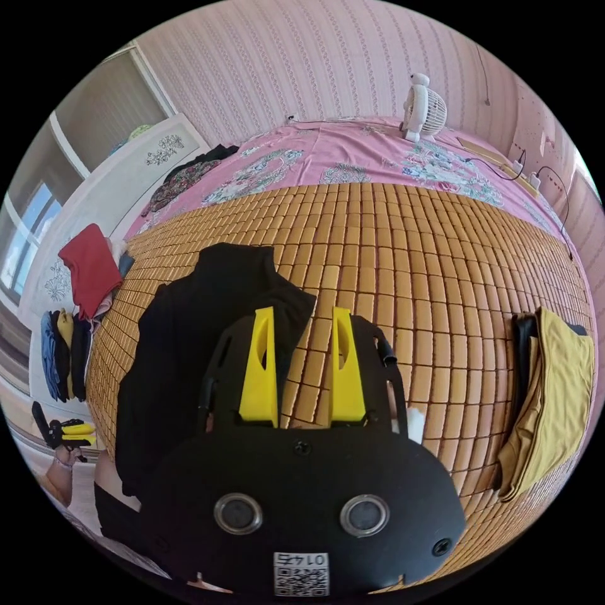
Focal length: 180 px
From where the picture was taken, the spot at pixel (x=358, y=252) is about 227 millimetres away.
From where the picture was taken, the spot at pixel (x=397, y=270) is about 201 millimetres away.
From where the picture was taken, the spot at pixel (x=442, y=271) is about 186 millimetres away.
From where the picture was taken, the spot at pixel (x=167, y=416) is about 186 millimetres away.
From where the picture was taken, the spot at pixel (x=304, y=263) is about 238 millimetres away.
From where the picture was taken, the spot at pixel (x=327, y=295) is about 209 millimetres away.
